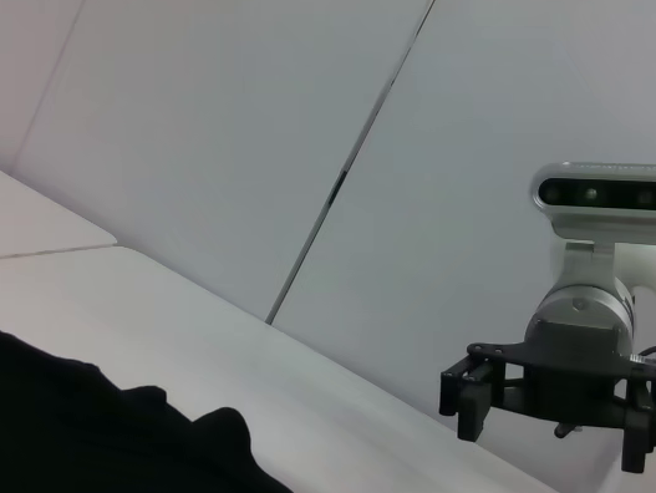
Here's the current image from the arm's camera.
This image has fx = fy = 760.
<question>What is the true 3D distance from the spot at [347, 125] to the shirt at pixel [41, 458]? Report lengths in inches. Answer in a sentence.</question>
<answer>The vector from the spot at [347, 125] to the shirt at pixel [41, 458] has a length of 20 inches.</answer>
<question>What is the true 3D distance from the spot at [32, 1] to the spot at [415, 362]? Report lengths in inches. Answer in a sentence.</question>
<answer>The vector from the spot at [32, 1] to the spot at [415, 362] has a length of 24 inches.</answer>
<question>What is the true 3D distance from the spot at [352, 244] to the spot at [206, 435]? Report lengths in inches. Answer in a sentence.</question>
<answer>The vector from the spot at [352, 244] to the spot at [206, 435] has a length of 14 inches.</answer>
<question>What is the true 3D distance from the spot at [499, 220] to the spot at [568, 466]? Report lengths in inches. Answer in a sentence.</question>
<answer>The vector from the spot at [499, 220] to the spot at [568, 466] has a length of 10 inches.</answer>
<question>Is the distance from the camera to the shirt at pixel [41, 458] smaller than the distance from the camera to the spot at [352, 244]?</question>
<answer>yes</answer>
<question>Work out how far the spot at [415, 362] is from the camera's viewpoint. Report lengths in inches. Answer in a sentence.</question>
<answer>From the viewpoint of this photo, the spot at [415, 362] is 33 inches away.</answer>
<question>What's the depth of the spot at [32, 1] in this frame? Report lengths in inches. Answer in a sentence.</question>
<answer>The range from the camera to the spot at [32, 1] is 36 inches.</answer>
